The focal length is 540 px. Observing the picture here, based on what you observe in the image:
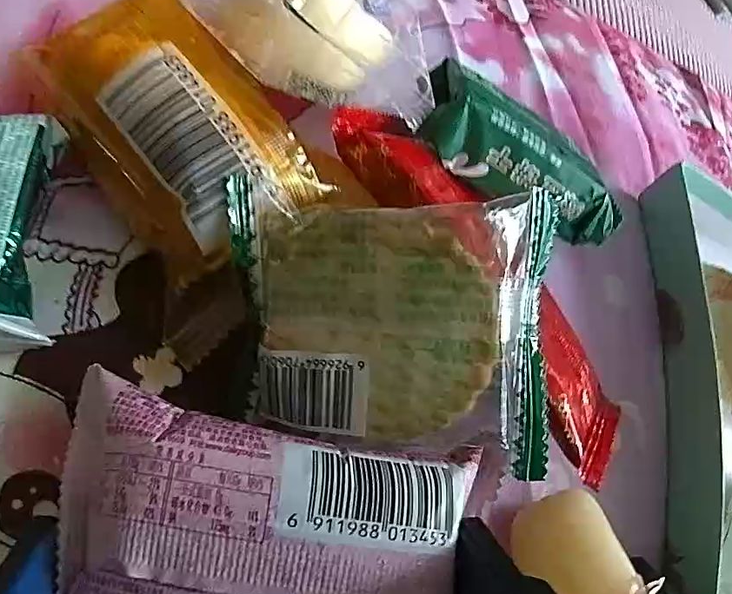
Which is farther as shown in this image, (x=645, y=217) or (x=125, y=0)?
(x=645, y=217)

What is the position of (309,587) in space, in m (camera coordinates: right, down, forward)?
(-0.009, 0.054, 0.088)

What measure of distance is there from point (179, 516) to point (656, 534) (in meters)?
0.162

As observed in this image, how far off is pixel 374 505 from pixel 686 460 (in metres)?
0.130

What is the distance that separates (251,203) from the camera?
114 mm

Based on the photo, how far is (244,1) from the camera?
0.126m

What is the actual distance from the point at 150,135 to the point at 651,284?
191mm

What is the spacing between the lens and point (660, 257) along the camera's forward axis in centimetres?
19.9

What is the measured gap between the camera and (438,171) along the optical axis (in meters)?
0.152

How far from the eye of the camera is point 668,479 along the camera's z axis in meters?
0.166

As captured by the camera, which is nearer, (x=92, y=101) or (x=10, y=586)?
(x=10, y=586)

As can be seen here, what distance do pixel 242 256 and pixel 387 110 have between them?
68mm

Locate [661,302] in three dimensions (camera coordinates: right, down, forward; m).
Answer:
(0.121, -0.002, 0.194)

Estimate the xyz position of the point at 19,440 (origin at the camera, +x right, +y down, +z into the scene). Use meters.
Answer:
(-0.084, 0.033, 0.107)

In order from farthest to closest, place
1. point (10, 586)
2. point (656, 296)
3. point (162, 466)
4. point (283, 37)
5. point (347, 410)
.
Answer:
point (656, 296)
point (283, 37)
point (347, 410)
point (162, 466)
point (10, 586)

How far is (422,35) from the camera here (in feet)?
0.705

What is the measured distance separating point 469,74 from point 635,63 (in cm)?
20.3

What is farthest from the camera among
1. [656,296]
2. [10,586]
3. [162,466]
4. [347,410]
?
[656,296]

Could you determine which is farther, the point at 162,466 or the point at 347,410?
the point at 347,410

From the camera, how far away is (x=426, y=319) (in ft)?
0.352

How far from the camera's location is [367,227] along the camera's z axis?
0.106 meters

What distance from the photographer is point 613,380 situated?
0.173 m

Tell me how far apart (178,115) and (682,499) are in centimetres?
19.3
